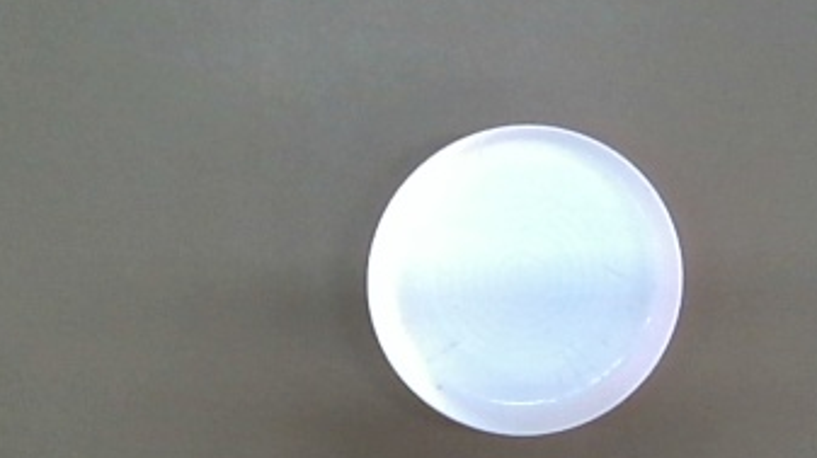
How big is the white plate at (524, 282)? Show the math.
Actual span ≈ 18.4 cm
Edges: (369, 281), (680, 281)
Span in pixels = 680 − 369 = 311 px
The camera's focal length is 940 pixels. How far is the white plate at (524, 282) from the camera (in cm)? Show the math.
Distance from the camera = focal length × actual span ÷ span in pixels = 940 × 18.4 ÷ 311 = 55.6 cm
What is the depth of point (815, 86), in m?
0.550
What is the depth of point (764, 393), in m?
0.581
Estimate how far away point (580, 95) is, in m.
0.551
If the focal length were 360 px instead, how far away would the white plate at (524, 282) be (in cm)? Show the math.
Distance from the camera = focal length × actual span ÷ span in pixels = 360 × 18.4 ÷ 311 = 21.3 cm
